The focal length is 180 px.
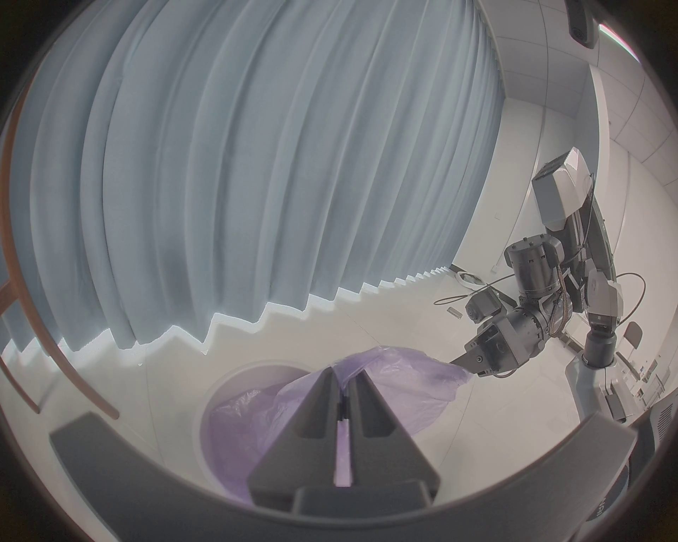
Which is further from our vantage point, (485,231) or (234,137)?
(485,231)

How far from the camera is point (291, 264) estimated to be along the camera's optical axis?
667 millimetres

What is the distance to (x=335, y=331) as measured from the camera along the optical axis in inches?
29.01

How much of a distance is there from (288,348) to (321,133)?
0.716 m

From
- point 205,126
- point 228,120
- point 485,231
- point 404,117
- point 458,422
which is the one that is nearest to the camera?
point 205,126

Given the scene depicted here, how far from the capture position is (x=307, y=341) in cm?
64.9

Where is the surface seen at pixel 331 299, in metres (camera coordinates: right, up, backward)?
(-0.036, -0.134, -0.866)

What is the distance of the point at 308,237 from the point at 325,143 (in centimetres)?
31.6

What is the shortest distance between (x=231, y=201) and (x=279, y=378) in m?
0.451

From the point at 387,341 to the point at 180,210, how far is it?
0.847 m

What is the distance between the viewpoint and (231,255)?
0.502 meters

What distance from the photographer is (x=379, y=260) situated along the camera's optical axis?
1086mm

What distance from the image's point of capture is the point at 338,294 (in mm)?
1006

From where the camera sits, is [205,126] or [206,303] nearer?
[205,126]

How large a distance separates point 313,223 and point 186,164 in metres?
0.406

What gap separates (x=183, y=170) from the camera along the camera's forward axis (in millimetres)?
269

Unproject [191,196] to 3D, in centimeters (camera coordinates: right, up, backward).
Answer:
(-30.8, 15.8, -30.2)

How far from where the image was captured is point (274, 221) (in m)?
0.568

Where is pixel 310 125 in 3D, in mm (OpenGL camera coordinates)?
(-86, 459, -475)

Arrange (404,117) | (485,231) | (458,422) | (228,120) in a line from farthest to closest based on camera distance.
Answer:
(485,231) → (404,117) → (458,422) → (228,120)

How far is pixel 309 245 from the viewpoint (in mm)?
635

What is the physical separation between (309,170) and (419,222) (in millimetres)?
890
